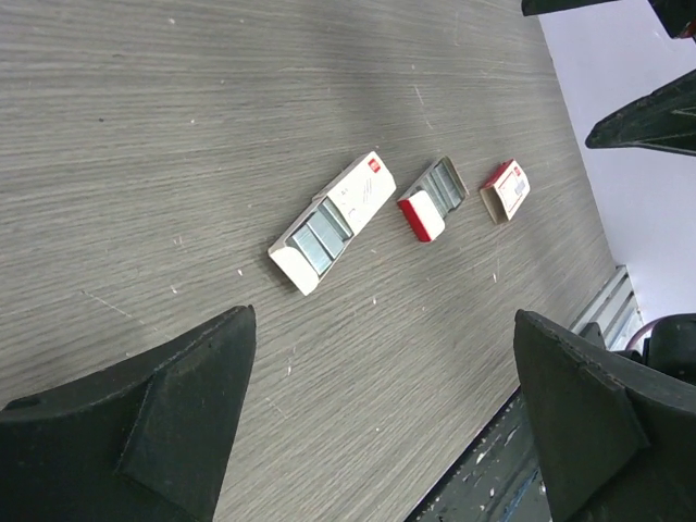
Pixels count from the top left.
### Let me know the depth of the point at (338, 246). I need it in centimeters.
27.0 cm

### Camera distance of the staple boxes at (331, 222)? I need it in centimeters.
26.9 cm

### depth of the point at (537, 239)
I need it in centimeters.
49.1 cm

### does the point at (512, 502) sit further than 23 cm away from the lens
yes

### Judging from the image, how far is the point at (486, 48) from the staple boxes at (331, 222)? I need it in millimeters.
348 mm

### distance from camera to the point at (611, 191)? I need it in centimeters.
66.6 cm

